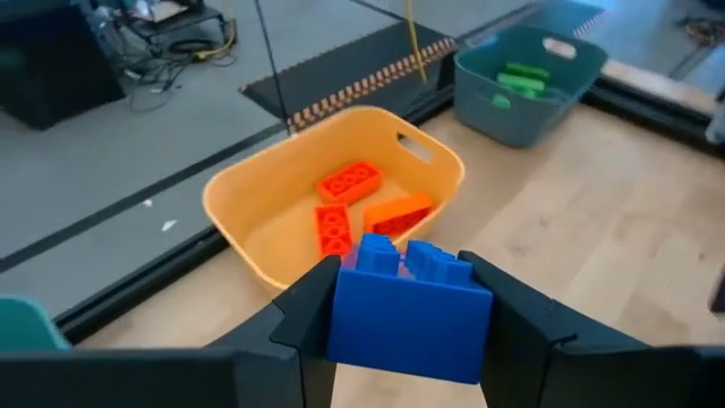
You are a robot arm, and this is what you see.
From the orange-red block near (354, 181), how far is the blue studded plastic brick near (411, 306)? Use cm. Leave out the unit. 31.5
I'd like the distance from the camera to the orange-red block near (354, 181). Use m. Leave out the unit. 0.388
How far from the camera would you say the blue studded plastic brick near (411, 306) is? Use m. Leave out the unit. 0.077
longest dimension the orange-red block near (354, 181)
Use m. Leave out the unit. 0.070
